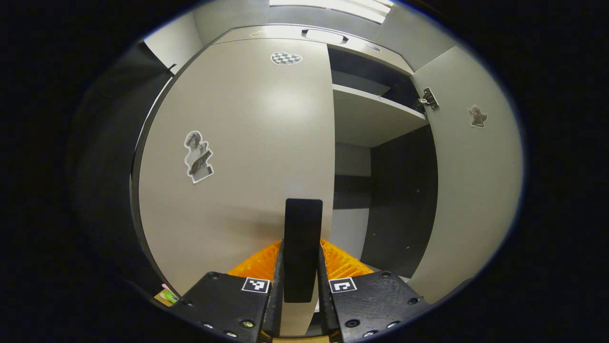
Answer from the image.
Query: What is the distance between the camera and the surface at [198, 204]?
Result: About 12.4cm from the camera.
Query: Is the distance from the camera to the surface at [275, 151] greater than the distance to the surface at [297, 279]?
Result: yes
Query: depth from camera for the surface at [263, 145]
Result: Roughly 14.0cm.
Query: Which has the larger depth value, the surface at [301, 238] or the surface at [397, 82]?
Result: The surface at [397, 82] is the farther one.
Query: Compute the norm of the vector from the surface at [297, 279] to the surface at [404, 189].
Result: It's about 33.9cm.
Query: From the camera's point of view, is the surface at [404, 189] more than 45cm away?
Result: no
